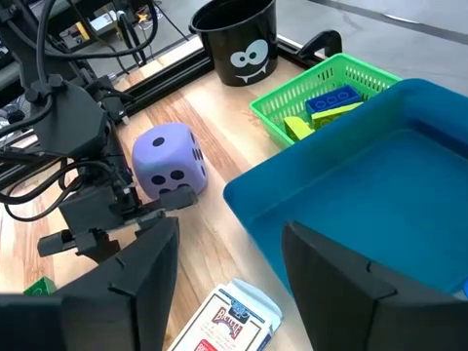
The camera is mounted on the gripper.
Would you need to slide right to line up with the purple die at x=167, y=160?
Nope.

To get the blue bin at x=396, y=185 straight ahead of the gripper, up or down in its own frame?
It's down in the gripper's frame.

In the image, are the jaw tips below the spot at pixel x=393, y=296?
Nope.

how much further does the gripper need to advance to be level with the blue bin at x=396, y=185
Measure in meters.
About 0.221m.

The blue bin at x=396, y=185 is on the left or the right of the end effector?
Right, that's it.

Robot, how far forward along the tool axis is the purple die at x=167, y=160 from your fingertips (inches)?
10.5in from the fingertips.

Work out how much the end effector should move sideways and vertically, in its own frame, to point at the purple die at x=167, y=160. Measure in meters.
Move 0.051m to the left and 0.059m down.

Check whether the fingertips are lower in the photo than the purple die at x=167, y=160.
Yep.

